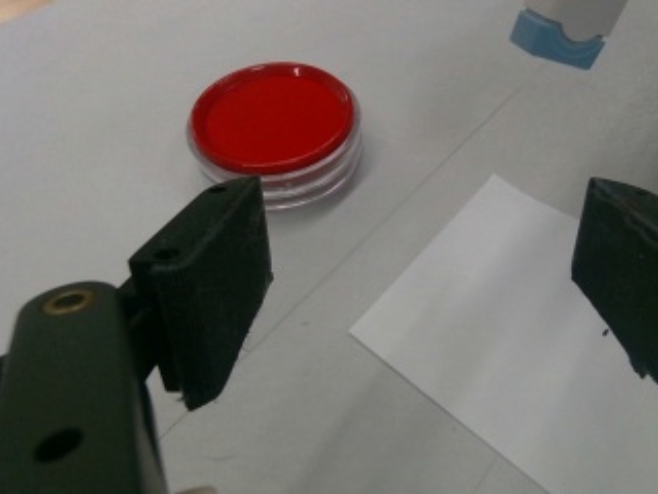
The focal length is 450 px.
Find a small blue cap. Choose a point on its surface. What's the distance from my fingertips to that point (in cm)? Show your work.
Where the fingertips would meet: pixel (412, 227), depth ≈ 10.8 cm
Small blue cap: pixel (539, 36), depth ≈ 13.0 cm
Ahead = object depth - fingertip depth = 13.0 - 10.8 = 2.2 cm
Right of the fingertips ≈ 3.8 cm
Down from the fingertips ≈ -5.7 cm
Straight-line distance = √(ahead² + right² + down²) = √(2.2² + 3.8² + (-5.7)²) = 7.2 cm
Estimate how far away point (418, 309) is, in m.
0.179
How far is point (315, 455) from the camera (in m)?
0.149
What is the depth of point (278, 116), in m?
0.208
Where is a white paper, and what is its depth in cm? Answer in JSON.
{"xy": [482, 324], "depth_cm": 17.5}
